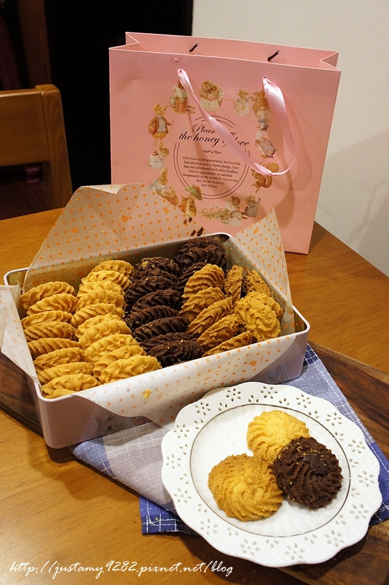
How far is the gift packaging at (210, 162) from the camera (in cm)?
80.4
